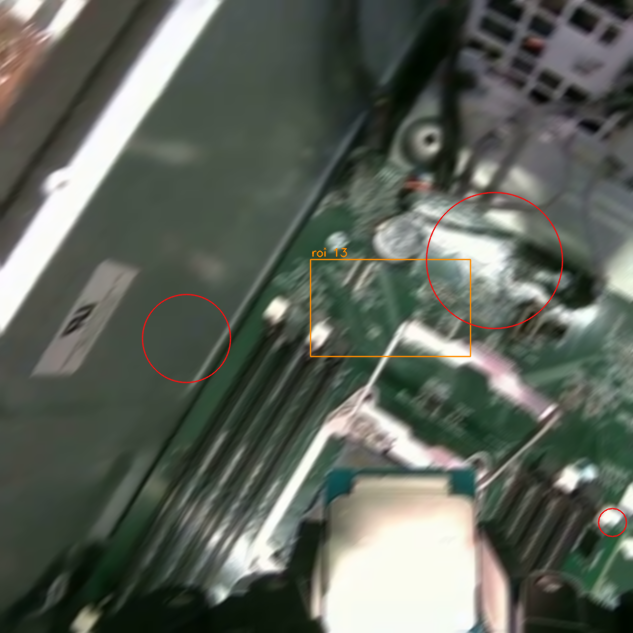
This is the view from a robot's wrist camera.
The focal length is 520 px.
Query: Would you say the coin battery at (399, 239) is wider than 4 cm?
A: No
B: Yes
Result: A
